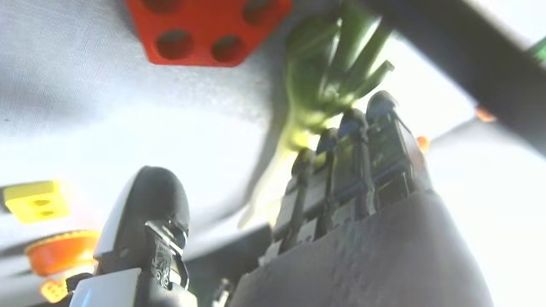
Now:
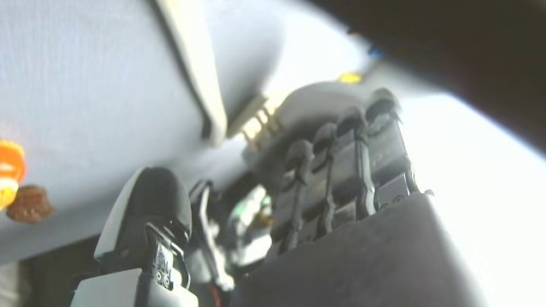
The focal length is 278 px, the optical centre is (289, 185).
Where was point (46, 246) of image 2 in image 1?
[32, 302]
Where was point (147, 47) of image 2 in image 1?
[239, 175]
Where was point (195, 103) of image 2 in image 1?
[242, 200]
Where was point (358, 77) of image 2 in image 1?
hidden
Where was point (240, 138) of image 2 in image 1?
[255, 217]
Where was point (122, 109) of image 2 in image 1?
[191, 207]
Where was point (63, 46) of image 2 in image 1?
[189, 178]
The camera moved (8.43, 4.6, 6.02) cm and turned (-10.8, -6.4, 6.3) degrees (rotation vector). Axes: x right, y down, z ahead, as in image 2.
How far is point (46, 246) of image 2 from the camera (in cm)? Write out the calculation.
Match in image 1: (32, 302)
Lens distortion: too large to triangulate
Estimated depth ≈ 57.3 cm
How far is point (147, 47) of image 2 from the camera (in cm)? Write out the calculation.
Match in image 1: (239, 175)
Lens distortion: small
With the camera's turn undone = (239, 175) rotated by (10.8, 6.4, -6.3) degrees = (266, 126)
Shift in x = 266 - 147 = 119 px
Pixels from centre = 266 - 289 = -23 px
Depth = (focal length × move right - pixels from centre × move ahead) / shift = (278 × 8.43 - (-23) × 6.02) / 119 = (2343.54 - (-138.46)) / 119 = 2482 / 119 = 20.9 cm
